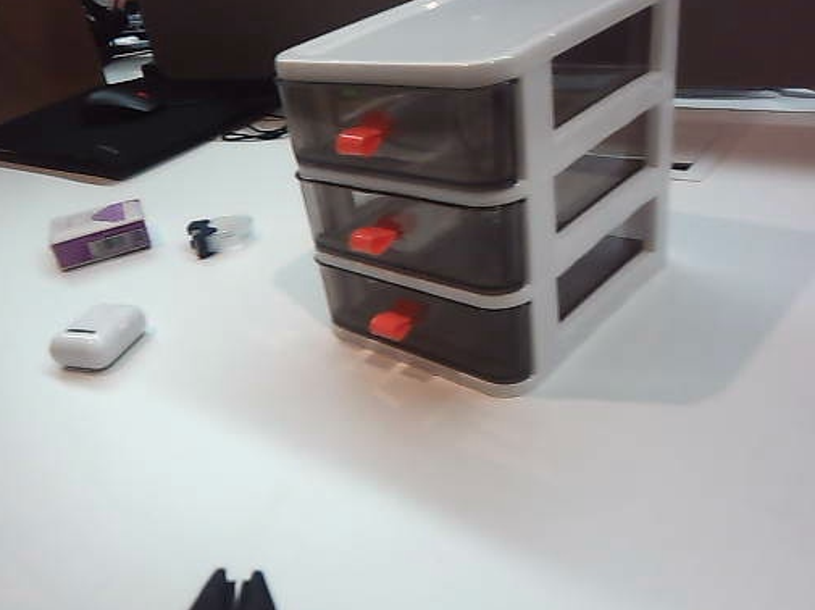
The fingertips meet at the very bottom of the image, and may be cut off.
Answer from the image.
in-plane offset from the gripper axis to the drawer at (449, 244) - 67 millimetres right; 63 millimetres down
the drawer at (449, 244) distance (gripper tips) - 252 millimetres
